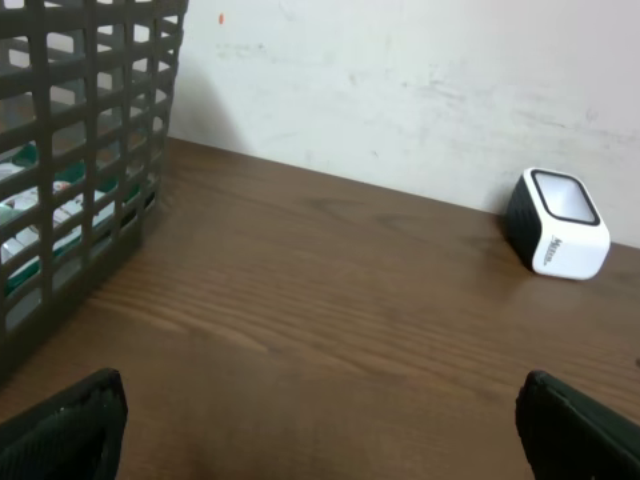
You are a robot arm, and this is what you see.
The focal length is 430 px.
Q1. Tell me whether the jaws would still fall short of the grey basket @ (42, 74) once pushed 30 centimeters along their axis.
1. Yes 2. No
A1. 2.

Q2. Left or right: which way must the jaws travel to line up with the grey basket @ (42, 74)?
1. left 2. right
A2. 1.

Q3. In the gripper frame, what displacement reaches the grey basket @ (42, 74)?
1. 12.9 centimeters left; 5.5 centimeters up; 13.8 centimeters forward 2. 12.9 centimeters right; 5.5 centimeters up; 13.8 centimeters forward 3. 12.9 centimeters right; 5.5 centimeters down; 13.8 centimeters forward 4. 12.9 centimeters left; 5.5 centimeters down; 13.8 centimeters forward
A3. 1.

